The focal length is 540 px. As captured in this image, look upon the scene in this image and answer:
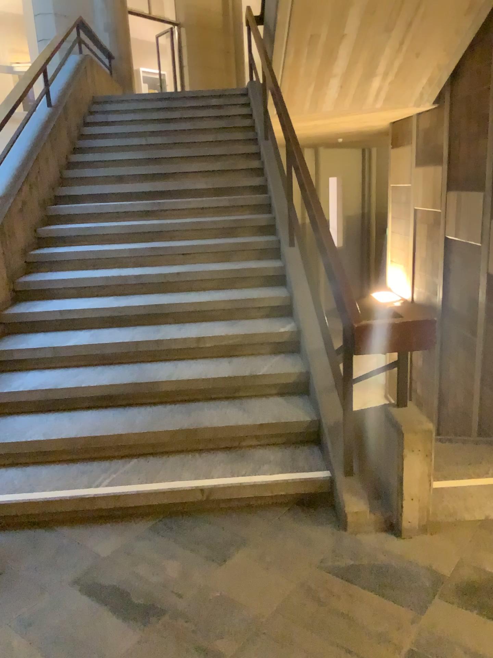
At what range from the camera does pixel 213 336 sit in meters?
3.47

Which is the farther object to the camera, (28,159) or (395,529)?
(28,159)

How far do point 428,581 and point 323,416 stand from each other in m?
0.87

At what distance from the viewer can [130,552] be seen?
2295 millimetres

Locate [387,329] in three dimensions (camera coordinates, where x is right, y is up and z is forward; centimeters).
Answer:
(55, -3, 210)

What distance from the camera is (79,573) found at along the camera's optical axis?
2191 mm

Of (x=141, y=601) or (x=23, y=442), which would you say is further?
(x=23, y=442)

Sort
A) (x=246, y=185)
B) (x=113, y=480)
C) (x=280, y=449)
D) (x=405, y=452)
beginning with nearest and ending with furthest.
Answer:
(x=405, y=452), (x=113, y=480), (x=280, y=449), (x=246, y=185)

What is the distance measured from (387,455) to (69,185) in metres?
3.76

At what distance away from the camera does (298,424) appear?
2.89 metres

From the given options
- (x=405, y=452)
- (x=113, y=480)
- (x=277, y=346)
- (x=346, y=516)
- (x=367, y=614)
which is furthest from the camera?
(x=277, y=346)

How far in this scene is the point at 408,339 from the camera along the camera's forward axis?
2.12m

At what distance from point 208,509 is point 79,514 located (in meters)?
0.60

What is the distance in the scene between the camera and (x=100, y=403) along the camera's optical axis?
10.1 feet

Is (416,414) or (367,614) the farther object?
(416,414)

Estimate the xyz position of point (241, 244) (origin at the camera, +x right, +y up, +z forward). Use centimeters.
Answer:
(-3, 62, 433)

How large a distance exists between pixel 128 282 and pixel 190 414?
1284mm

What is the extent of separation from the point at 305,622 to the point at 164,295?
93.0 inches

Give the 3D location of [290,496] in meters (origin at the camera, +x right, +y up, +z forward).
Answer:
(0.21, -0.82, 2.58)

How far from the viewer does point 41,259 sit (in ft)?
13.5

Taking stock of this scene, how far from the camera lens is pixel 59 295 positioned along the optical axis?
378 centimetres

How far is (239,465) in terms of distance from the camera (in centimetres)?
269

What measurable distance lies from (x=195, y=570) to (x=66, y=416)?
4.13 feet
